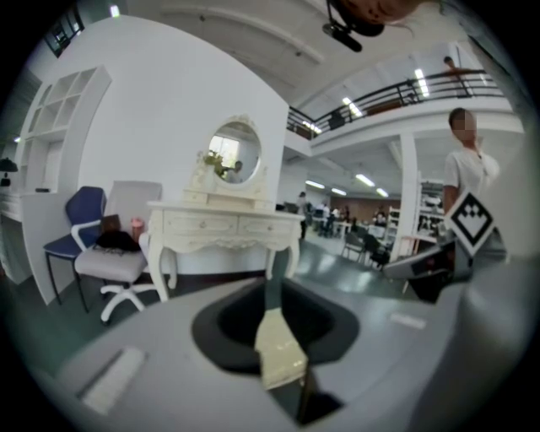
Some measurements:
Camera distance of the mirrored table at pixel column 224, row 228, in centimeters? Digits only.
67.8

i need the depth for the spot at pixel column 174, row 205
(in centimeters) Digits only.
52.5

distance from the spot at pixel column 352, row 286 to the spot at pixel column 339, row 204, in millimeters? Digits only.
5675

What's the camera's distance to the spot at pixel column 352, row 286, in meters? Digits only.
1.257

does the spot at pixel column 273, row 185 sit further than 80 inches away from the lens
No.

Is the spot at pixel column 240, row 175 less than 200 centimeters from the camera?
Yes.

